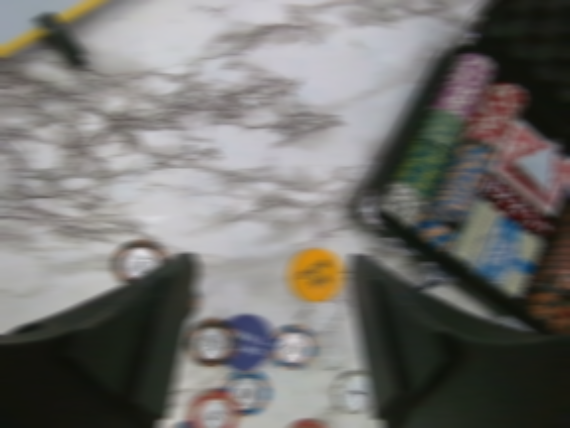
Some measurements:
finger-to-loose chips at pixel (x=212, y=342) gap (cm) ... 18
